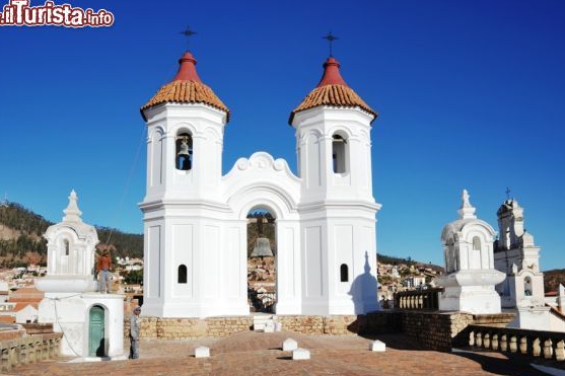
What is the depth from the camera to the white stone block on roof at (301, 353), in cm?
879.7
